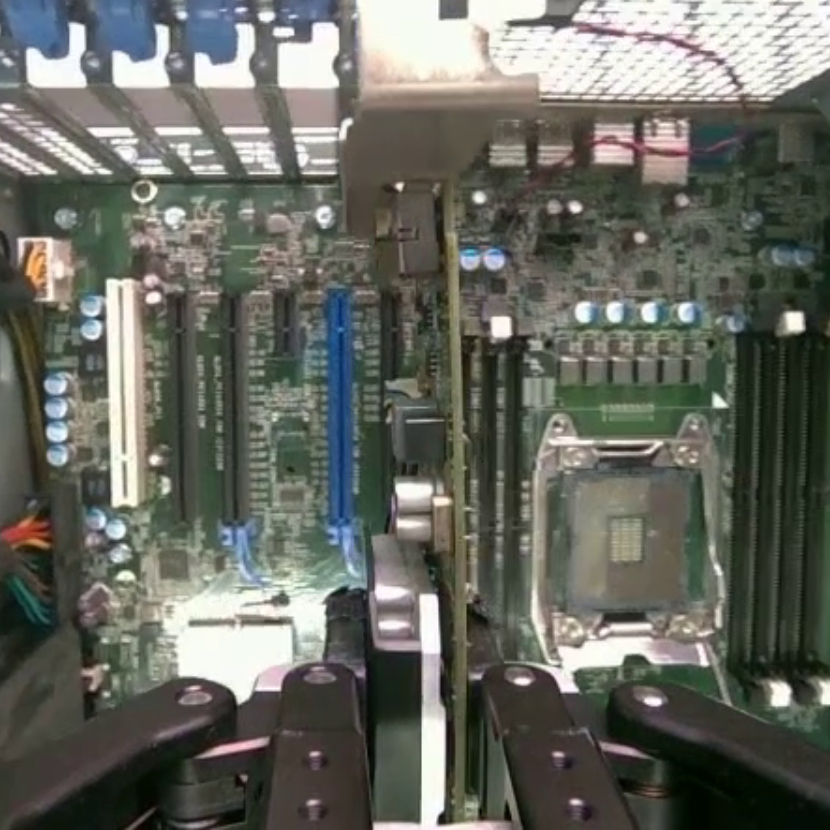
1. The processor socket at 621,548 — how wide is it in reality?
7.5 centimeters.
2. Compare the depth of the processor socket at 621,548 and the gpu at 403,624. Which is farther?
The processor socket.
